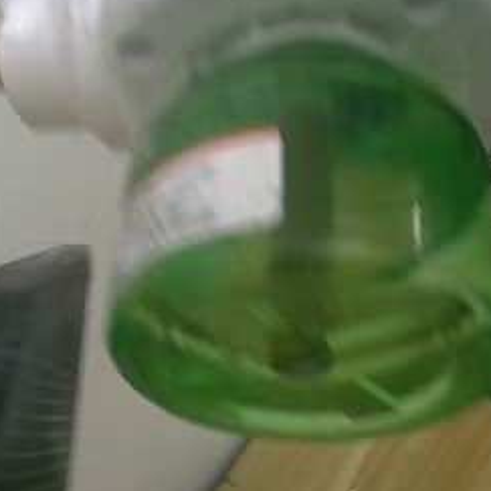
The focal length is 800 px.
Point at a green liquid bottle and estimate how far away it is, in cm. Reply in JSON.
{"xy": [310, 271], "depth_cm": 7.3}
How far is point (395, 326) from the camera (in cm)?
7.8
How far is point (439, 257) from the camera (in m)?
0.07
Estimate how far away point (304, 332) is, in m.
0.08
